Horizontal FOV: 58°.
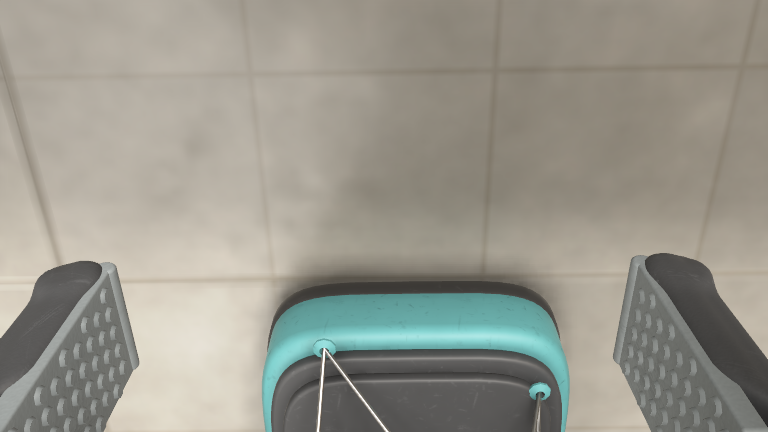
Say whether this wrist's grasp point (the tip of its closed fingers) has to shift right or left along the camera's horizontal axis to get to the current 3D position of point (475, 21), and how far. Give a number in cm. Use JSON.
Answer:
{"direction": "right", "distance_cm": 11.0}

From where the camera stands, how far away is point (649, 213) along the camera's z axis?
935 millimetres

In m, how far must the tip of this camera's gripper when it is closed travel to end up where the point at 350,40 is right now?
0.727

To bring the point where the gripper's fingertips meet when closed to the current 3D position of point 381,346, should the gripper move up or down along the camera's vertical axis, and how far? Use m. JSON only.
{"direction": "down", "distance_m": 0.146}

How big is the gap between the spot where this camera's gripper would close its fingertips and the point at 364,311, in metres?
0.773

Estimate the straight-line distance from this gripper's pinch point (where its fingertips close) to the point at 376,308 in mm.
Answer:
777

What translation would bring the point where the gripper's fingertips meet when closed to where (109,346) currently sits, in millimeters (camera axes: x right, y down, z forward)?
(-49, 6, -8)

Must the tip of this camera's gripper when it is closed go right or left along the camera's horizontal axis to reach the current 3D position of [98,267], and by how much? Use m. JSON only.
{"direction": "left", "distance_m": 0.051}

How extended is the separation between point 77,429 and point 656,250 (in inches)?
37.50

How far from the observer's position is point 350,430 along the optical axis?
2.901 feet

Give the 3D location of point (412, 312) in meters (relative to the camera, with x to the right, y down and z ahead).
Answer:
(0.037, 0.125, 0.896)

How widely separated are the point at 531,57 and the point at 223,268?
1.667ft

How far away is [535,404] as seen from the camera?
2.767ft

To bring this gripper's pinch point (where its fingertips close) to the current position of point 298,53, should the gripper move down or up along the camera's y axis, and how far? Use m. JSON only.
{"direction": "up", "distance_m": 0.214}

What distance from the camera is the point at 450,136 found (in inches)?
34.76

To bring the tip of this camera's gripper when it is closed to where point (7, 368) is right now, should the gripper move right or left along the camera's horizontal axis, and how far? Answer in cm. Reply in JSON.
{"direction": "left", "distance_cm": 5.4}

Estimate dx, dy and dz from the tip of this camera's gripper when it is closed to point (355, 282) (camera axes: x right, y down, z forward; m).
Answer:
(-0.038, 0.074, 0.819)

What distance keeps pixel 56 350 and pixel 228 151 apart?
808 millimetres

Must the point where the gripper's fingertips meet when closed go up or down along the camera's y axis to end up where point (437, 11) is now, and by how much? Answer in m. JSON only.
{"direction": "up", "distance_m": 0.258}

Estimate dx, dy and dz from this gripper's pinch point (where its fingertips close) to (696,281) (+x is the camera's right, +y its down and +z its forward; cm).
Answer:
(5.6, -0.7, -1.6)
